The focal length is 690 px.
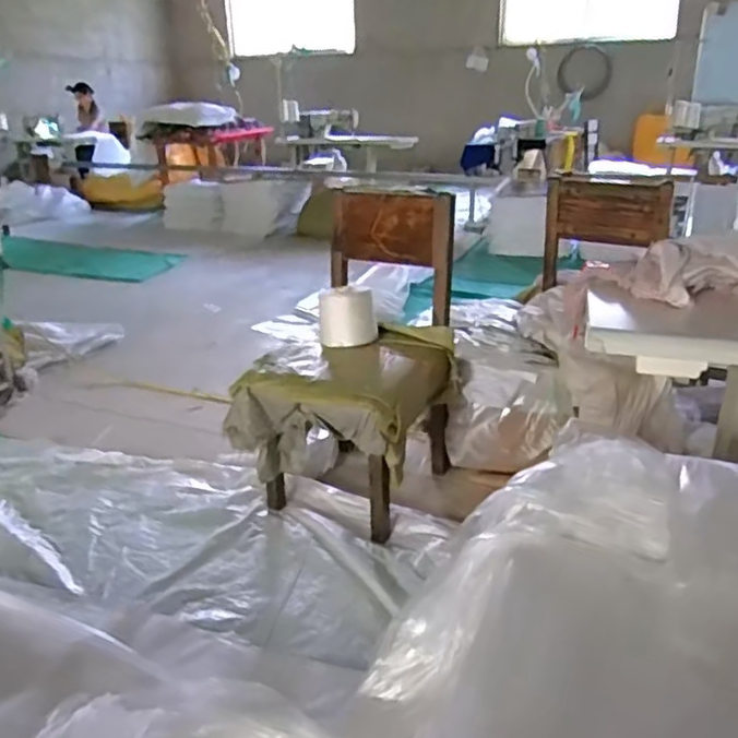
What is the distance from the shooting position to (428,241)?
1729 mm

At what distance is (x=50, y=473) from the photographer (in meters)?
1.996

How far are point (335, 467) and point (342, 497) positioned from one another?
143 millimetres

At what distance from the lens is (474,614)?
3.333 feet

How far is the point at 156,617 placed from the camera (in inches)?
57.13

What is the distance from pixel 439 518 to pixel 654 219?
96.6 cm

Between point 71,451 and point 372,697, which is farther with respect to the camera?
point 71,451

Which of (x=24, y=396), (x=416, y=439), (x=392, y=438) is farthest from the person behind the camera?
(x=24, y=396)

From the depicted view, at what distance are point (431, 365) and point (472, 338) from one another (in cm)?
12.8

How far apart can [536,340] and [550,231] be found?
16.10 inches

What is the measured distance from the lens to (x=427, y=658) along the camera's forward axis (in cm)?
113.3

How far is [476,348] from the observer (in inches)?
67.26

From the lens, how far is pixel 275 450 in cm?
171.9

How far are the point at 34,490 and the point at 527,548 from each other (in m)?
1.476

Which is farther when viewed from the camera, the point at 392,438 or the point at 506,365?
the point at 506,365

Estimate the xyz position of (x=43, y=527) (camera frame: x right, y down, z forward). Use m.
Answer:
(-0.840, 0.410, 1.778)

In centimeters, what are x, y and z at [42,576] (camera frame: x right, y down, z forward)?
(-75.5, 48.0, 159.1)

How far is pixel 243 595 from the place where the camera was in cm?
151.5

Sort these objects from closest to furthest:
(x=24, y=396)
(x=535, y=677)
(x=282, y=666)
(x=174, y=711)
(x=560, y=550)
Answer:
(x=535, y=677), (x=560, y=550), (x=174, y=711), (x=282, y=666), (x=24, y=396)

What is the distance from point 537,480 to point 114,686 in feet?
2.864

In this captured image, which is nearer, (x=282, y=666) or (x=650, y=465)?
(x=650, y=465)

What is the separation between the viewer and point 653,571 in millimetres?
924

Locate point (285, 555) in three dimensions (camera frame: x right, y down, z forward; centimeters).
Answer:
(-19.8, 44.1, 163.2)
